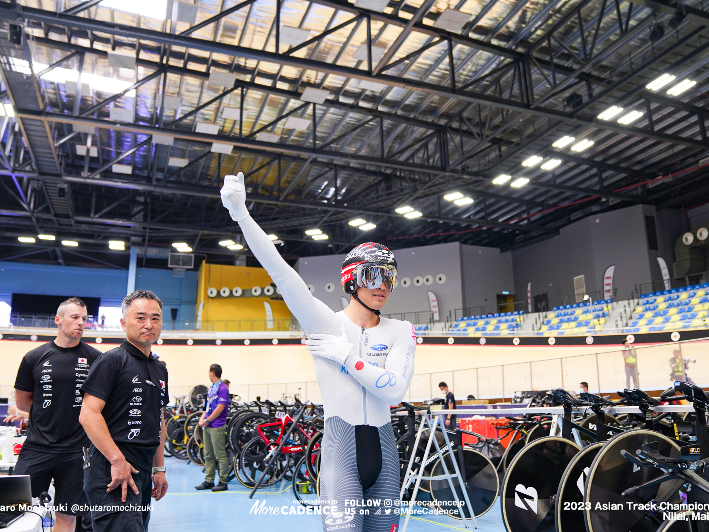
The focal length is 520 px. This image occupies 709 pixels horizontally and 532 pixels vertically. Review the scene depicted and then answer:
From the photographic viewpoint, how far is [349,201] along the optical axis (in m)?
21.2

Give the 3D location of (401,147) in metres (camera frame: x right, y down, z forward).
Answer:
(1.55, -3.88, 17.16)

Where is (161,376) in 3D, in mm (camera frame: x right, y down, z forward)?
(-1038, 593, 2819)

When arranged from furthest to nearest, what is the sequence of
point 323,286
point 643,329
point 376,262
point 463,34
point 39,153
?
point 323,286
point 643,329
point 39,153
point 463,34
point 376,262

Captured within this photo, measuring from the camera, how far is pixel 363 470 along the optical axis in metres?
2.05

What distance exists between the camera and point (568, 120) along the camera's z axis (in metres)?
12.9

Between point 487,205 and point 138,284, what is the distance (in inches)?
808

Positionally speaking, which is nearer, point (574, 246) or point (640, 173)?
point (640, 173)

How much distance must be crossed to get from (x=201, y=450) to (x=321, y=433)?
4.10 meters

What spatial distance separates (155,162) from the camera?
16380mm

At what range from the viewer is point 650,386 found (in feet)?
34.5

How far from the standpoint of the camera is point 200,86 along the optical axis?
1363 cm

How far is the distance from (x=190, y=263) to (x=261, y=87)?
14.1 metres

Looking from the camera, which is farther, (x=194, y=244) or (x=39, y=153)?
(x=194, y=244)

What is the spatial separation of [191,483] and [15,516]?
22.8 feet

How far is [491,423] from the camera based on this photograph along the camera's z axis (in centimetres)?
893

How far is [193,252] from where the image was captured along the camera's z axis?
87.0 ft

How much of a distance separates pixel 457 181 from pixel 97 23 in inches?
487

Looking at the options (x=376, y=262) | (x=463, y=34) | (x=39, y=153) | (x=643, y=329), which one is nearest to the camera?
(x=376, y=262)

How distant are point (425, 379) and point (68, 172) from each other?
14622 millimetres

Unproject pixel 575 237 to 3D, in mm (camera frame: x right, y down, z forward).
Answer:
(10482, -1352, 24736)

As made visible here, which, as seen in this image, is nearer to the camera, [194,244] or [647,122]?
[647,122]

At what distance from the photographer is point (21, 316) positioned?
22176 mm
